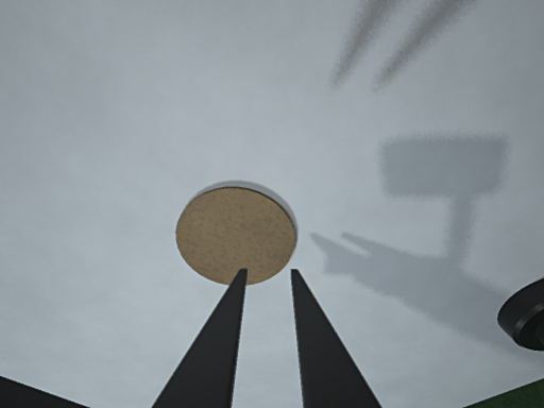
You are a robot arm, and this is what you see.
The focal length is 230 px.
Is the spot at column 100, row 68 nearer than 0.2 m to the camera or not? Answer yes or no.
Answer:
yes
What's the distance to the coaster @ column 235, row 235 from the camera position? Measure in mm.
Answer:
184 mm
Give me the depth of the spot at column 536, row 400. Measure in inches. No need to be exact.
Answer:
13 in
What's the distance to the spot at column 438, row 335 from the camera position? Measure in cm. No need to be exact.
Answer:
25 cm
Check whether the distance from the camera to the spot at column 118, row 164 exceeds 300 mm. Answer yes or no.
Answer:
no
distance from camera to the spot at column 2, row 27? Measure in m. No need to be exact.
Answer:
0.12 m
